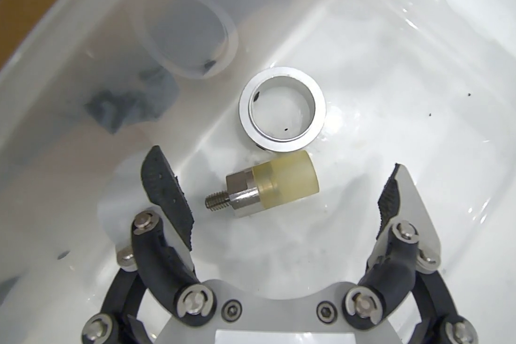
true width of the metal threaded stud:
2.4 cm.
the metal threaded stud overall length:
6.7 cm.
